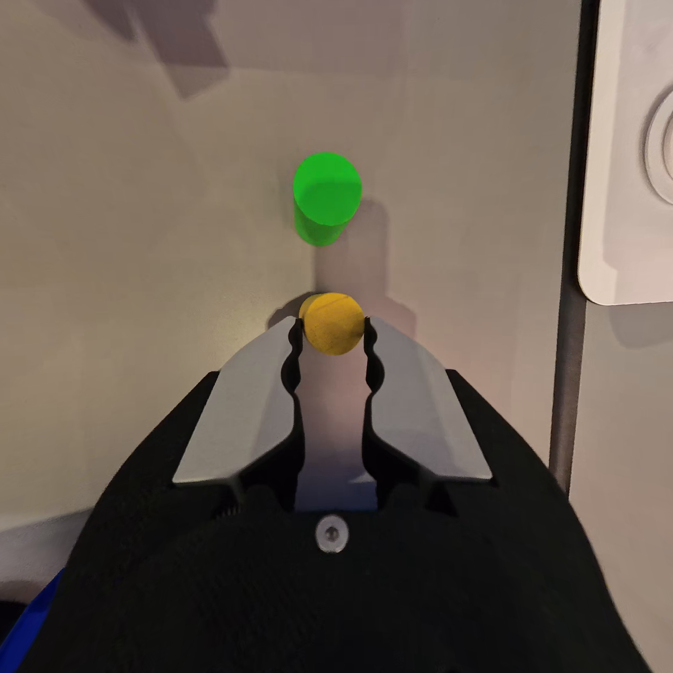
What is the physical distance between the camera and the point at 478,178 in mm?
195

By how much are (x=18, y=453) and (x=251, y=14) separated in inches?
11.98

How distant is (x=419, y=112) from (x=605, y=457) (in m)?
0.316

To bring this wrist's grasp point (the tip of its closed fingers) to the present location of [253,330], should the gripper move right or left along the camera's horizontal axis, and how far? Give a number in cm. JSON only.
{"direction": "left", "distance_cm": 5.5}

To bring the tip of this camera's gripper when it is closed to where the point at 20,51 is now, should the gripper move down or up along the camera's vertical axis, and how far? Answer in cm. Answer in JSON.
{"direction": "up", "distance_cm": 14.7}

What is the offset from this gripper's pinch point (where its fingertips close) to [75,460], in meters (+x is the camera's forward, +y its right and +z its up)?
(0.042, -0.171, -0.089)

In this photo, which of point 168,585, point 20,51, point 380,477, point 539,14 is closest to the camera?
point 168,585

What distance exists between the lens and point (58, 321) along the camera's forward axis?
174mm

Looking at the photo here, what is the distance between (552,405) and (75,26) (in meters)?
0.398

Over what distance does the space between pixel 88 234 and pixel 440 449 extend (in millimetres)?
219

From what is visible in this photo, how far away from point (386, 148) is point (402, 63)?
0.050 metres

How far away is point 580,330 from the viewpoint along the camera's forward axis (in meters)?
0.224

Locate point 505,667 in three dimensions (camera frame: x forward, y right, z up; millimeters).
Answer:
(37, 22, -43)

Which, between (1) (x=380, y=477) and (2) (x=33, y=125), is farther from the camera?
(2) (x=33, y=125)

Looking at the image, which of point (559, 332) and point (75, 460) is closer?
point (75, 460)

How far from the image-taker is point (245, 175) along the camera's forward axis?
17.6 centimetres

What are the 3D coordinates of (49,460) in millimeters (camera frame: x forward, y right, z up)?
(185, -188, -81)

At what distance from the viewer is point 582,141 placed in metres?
0.202

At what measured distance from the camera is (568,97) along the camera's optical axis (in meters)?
0.195

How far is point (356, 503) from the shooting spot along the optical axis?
0.723 ft

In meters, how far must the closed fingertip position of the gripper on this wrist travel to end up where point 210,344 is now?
0.094

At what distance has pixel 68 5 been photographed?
5.96 inches

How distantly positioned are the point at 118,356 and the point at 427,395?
0.634ft

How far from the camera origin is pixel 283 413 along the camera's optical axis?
0.079 meters

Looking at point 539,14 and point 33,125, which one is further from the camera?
point 539,14

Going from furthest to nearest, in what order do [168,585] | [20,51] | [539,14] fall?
[539,14]
[20,51]
[168,585]

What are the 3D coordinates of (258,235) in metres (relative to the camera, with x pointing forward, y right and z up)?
(0.182, -0.050, 0.065)
